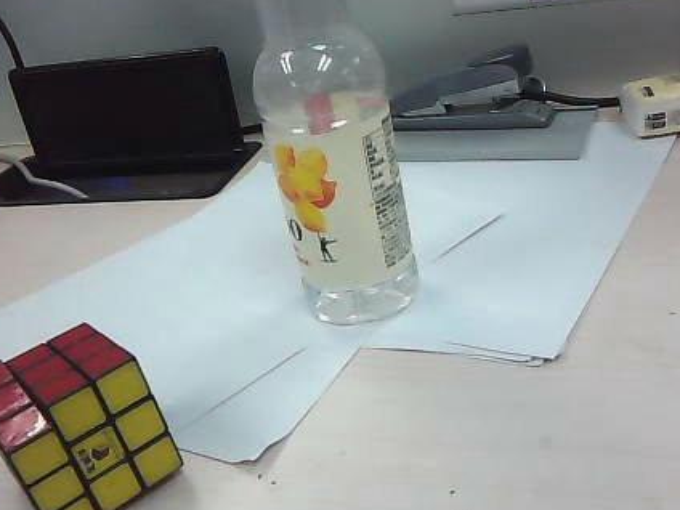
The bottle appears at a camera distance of 32.5 cm.
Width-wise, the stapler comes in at 5.2 cm.
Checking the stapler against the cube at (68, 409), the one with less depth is the cube.
